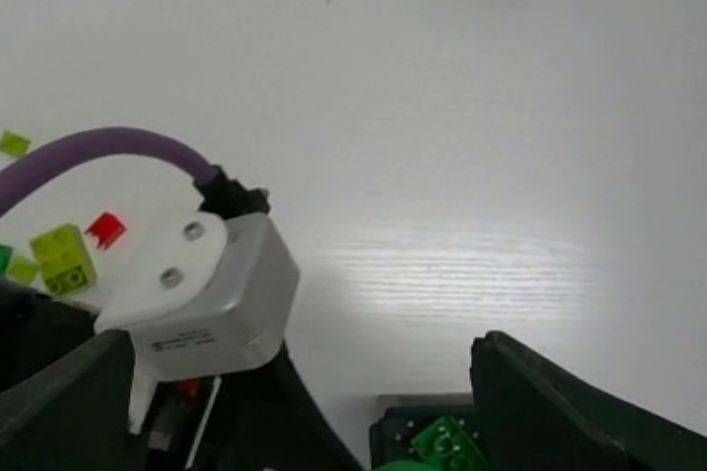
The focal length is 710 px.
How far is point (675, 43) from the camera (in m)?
0.49
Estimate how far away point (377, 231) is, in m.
0.49
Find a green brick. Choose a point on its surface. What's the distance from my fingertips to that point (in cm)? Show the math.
Where the fingertips would meet: pixel (301, 341), depth ≈ 14.9 cm
Green brick: pixel (61, 256), depth ≈ 49.9 cm
Ahead = object depth - fingertip depth = 49.9 - 14.9 = 35.0 cm
Right of the fingertips ≈ -17.7 cm
Down from the fingertips ≈ -0.9 cm
Distance = √(ahead² + right² + down²) = √(35.0² + (-17.7)² + (-0.9)²) = 39.2 cm
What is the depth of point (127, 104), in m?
0.52
